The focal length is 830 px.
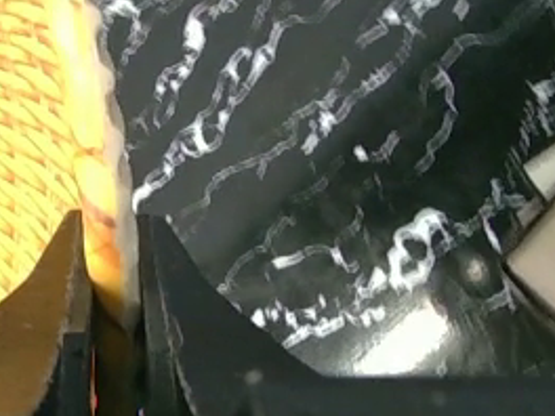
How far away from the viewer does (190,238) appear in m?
0.515

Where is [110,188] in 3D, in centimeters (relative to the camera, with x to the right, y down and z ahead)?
(-2.2, -0.3, 10.8)

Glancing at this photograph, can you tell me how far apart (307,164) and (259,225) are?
46mm

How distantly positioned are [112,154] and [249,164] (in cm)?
40.0

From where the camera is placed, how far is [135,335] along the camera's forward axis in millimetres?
111

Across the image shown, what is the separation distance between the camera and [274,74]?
0.514m

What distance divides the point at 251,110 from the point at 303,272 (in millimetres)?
110

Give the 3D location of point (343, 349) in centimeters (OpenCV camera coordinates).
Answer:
(3.2, 7.3, 44.9)

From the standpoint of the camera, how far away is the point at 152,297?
104 millimetres

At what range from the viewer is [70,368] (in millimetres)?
86

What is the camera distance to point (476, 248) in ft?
1.403

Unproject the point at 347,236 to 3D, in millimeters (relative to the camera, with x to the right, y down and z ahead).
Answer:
(36, 14, 463)

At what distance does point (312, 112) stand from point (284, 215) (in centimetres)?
6.3

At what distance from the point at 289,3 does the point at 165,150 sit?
12.5cm

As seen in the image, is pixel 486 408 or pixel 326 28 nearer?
pixel 486 408

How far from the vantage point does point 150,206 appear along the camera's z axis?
1.763 ft

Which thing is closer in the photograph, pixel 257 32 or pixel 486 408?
pixel 486 408

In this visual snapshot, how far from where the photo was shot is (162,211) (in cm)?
53.1

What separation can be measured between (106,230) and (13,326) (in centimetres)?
2.3

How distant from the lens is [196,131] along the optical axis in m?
0.535
